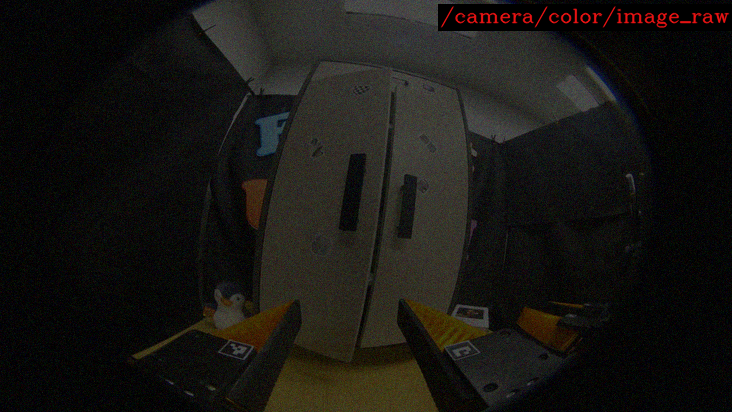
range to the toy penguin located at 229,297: 16.8 inches
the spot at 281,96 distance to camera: 44.8 inches
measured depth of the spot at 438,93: 24.8 inches
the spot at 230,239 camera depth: 32.2 inches
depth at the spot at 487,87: 54.8 inches
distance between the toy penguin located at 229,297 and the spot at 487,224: 54.5 inches
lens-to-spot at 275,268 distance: 15.7 inches
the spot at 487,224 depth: 44.0 inches
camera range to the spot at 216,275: 30.4 inches
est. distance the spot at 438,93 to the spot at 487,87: 59.4 inches
